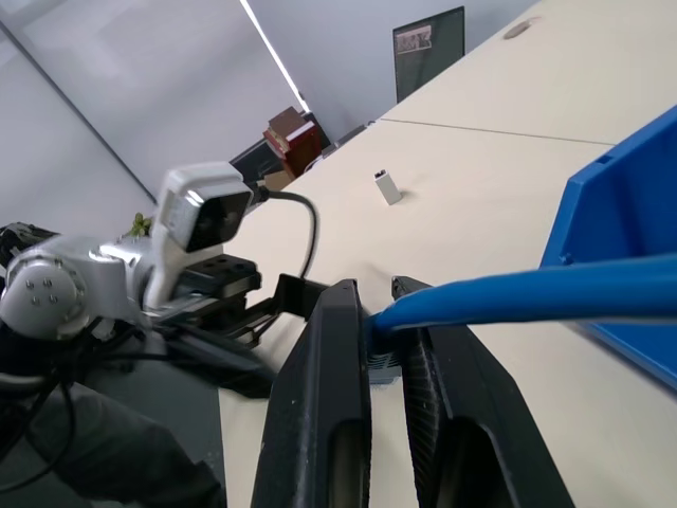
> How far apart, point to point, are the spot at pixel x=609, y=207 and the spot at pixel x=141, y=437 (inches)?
34.7
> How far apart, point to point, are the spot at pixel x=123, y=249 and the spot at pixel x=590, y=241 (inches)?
10.5
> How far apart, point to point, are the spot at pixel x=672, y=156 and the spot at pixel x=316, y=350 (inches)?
7.8
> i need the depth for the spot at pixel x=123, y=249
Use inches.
10.6
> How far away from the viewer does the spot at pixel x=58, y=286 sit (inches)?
10.2
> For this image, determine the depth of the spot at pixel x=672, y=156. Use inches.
7.1
